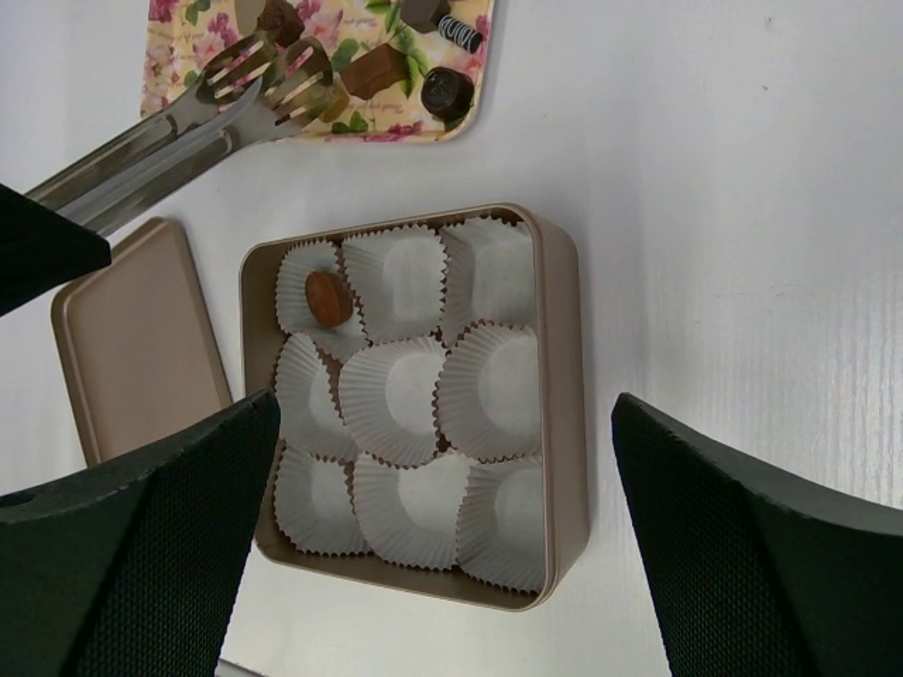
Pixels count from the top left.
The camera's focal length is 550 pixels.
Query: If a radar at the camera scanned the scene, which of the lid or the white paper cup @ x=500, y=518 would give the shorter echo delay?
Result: the white paper cup
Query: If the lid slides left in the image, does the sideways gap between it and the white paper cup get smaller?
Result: no
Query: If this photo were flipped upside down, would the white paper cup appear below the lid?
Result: no
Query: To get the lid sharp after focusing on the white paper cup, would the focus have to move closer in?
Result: no
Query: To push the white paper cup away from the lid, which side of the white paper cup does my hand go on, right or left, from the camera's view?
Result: left
